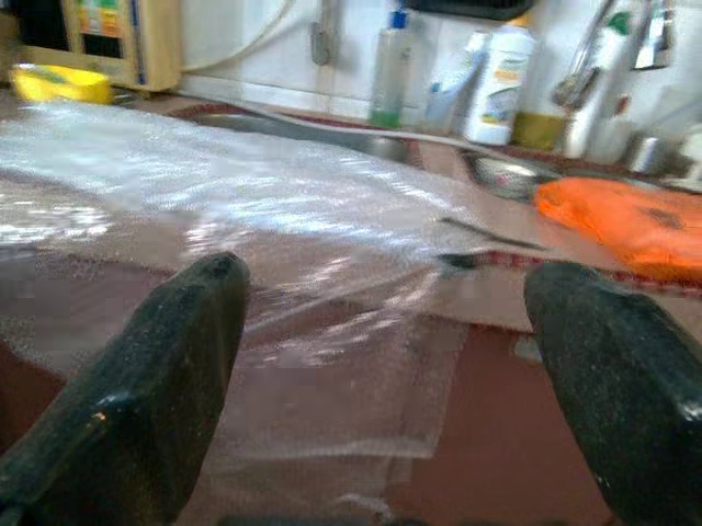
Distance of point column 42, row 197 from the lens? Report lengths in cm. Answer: 40.0 cm.
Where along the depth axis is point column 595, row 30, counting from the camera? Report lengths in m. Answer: 0.713 m.
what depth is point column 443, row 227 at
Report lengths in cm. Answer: 40.4 cm.
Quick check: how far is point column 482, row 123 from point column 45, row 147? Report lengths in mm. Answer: 646 mm.
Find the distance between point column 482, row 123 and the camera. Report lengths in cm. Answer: 77.8 cm.
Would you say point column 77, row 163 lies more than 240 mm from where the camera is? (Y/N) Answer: Y.
